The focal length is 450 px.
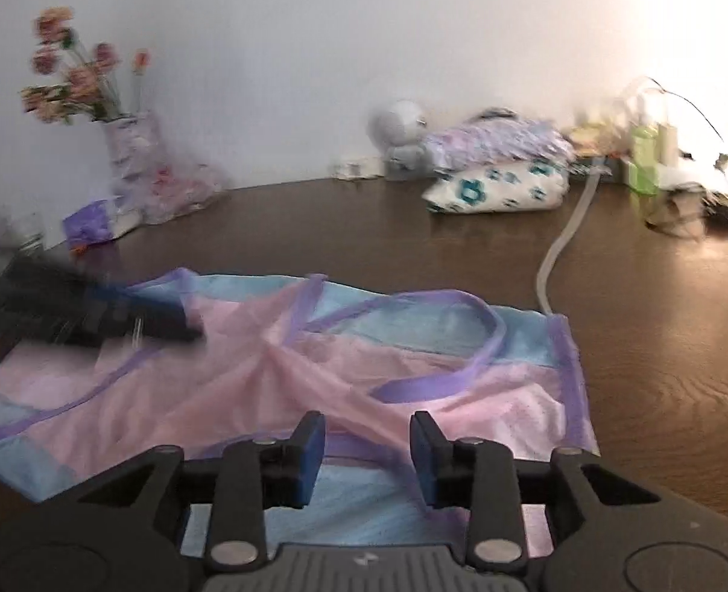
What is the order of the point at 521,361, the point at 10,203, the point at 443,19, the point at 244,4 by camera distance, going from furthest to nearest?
1. the point at 10,203
2. the point at 244,4
3. the point at 443,19
4. the point at 521,361

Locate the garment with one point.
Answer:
(308, 369)

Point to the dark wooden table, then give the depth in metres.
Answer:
(700, 338), 0.224 metres

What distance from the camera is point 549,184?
17.43 inches

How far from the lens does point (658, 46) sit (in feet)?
1.60

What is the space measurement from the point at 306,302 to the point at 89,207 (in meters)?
0.69

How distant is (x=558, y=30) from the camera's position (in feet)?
1.81

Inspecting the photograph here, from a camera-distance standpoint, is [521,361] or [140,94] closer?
[521,361]

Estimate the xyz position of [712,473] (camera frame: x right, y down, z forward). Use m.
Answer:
(0.153, 0.076, 0.142)

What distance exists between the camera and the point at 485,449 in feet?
0.30

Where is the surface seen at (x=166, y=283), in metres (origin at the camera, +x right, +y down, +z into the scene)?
(-0.208, -0.015, 0.445)

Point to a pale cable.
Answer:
(558,248)

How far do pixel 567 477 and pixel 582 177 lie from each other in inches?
22.51

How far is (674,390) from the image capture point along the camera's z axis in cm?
19.4

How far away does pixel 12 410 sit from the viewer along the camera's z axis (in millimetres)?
284

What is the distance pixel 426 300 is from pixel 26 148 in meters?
1.74

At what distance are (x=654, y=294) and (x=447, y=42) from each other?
54.9 centimetres

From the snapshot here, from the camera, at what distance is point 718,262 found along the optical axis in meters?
0.30

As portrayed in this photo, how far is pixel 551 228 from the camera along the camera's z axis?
42.1 cm

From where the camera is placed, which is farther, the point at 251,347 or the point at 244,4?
the point at 244,4
